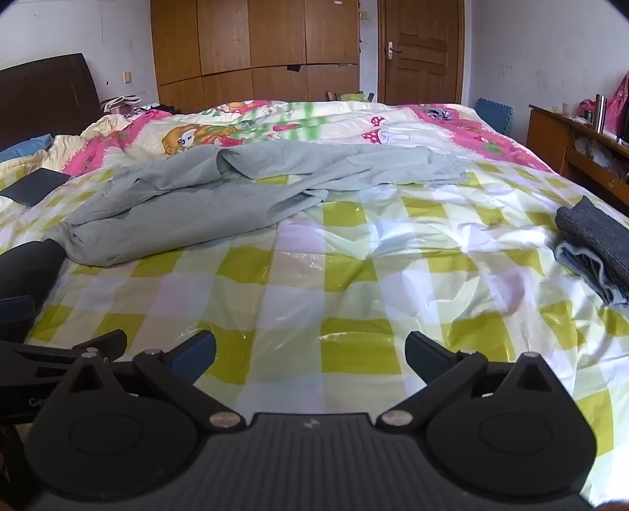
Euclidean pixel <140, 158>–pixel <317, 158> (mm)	566
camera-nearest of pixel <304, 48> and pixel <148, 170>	pixel <148, 170>
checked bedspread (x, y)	<354, 275>
